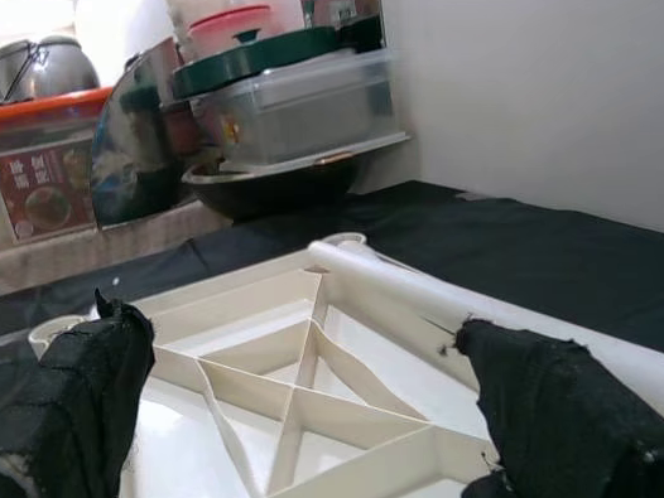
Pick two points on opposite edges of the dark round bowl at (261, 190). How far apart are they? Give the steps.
Actual span: about 27.7 cm
Opposite edges: (195, 194), (350, 186)
Span in the image = sqrt((350 - 195)^2 + (194 - 186)^2) = 155 px
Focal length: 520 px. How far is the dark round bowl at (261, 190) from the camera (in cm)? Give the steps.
Depth = focal length * actual span / span in the image = 520 * 27.7 / 155 = 92.9 cm
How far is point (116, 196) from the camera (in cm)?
111.3
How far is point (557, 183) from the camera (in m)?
0.671
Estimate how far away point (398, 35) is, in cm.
85.9
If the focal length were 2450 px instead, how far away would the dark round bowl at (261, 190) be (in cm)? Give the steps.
Depth = focal length * actual span / span in the image = 2450 * 27.7 / 155 = 437.8 cm
